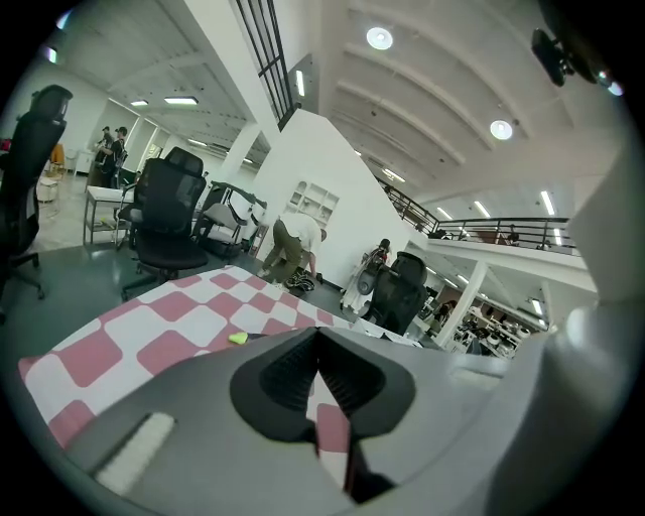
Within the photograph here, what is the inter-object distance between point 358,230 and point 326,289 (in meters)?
1.520

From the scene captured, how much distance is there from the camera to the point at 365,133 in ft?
18.254

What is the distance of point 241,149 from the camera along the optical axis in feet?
7.334

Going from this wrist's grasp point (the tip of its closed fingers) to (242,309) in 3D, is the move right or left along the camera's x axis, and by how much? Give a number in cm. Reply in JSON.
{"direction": "left", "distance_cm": 18.9}

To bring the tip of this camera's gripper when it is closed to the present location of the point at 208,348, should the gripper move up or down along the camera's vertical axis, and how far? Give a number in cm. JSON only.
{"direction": "down", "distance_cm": 9.6}

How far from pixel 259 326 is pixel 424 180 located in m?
9.069

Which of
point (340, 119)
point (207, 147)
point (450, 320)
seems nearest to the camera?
point (450, 320)

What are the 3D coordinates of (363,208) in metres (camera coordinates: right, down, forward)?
(1.004, -1.078, 3.274)

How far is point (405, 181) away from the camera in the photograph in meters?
7.178

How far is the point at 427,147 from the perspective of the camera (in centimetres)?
451.4

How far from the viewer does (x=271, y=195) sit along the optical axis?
10.258 feet

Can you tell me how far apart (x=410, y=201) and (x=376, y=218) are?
276.2 centimetres

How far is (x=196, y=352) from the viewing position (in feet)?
0.555

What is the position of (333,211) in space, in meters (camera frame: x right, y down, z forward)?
(0.307, -0.970, 3.212)

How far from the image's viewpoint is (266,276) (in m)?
2.245

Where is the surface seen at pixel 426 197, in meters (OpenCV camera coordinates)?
(5.394, -2.938, 6.377)

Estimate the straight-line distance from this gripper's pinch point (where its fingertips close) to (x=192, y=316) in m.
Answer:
0.274

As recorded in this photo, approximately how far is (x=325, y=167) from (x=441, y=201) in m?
6.736

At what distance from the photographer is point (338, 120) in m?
5.442

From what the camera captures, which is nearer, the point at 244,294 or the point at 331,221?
the point at 244,294

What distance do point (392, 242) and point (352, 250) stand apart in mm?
1052

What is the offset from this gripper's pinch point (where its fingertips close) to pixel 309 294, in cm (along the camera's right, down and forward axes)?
(-16.5, 62.9, 247.4)

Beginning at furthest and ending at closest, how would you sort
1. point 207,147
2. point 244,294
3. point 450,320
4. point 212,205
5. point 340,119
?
point 340,119 → point 207,147 → point 450,320 → point 212,205 → point 244,294

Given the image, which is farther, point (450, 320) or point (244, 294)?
point (450, 320)

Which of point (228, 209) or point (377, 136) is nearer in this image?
point (228, 209)

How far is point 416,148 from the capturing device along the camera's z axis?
4.898m

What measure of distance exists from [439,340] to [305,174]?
5.097 metres
